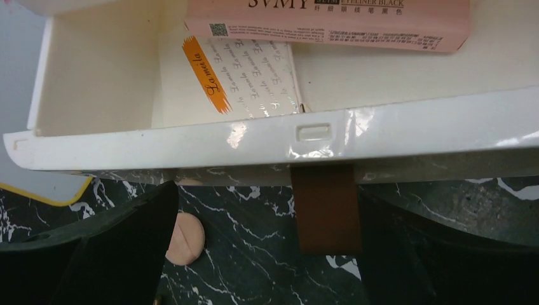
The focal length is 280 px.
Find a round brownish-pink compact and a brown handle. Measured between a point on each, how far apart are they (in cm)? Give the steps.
Round brownish-pink compact: at (185, 238), depth ≈ 31.9 cm
Brown handle: at (325, 206), depth ≈ 11.6 cm
Offset across the image ≈ 13.9 cm
Depth offset = 31.9 - 11.6 = 20.3 cm
Straight-line distance = √(offset across the image² + depth offset²) = √(13.9² + 20.3²) = 24.6 cm
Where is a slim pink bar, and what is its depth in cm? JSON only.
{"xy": [330, 25], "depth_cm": 15.8}
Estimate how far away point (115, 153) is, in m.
0.120
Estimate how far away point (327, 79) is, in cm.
18.5
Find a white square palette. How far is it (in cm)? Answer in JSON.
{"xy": [245, 76], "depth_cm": 18.3}
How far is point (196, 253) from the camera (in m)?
0.314
